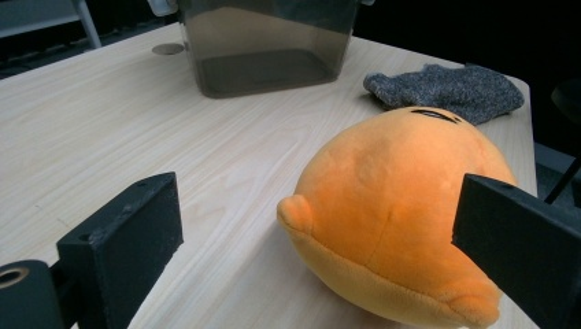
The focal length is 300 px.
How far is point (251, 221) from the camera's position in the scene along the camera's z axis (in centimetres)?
23.7

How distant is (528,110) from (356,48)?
27.0cm

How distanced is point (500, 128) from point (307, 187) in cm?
32.0

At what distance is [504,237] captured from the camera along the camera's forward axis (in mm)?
67

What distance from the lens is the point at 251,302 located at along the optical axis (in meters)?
0.190

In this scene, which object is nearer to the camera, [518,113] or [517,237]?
[517,237]

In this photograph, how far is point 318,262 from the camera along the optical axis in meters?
0.153

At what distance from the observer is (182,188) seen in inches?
10.14

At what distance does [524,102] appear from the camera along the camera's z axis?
375mm

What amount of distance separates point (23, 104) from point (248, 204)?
30.1cm

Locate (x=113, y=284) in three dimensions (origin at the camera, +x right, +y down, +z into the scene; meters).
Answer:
(-0.036, 0.025, 0.060)

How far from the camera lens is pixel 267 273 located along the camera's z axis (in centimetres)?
20.5

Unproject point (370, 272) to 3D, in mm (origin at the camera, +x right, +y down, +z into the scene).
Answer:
(37, 49, 134)

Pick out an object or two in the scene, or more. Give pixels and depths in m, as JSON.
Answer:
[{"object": "plush", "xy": [398, 206], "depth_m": 0.132}]

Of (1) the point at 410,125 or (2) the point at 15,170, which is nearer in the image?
(1) the point at 410,125

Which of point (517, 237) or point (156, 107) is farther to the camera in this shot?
point (156, 107)

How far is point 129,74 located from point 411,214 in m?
0.410

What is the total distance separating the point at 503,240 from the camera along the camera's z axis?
0.068m
